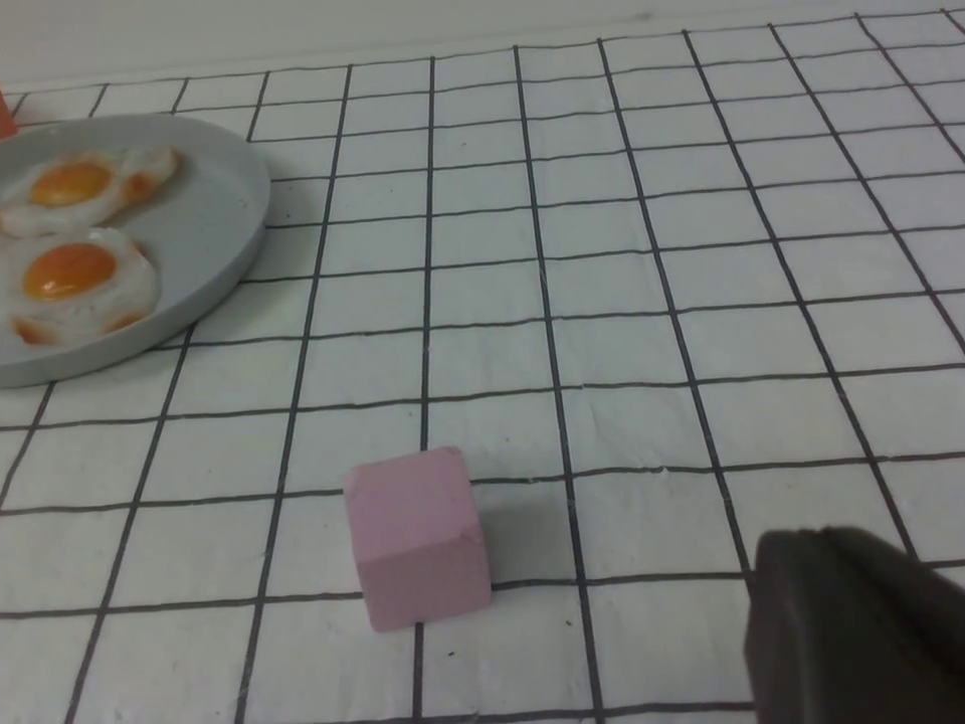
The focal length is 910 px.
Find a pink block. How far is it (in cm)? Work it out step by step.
Pixel: (409, 501)
Endpoints: (398, 457), (435, 618)
Span in pixels = sqrt((435 - 398)**2 + (618 - 457)**2) = 165 px
True span ~ 4.7 cm
Distance from the camera = focal length * true span / span in pixels = 910 * 4.7 / 165 = 25.9 cm
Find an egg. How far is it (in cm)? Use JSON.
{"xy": [69, 288], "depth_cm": 38.4}
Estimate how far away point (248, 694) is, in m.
0.254
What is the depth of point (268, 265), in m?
0.401
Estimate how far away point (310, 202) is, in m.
0.436
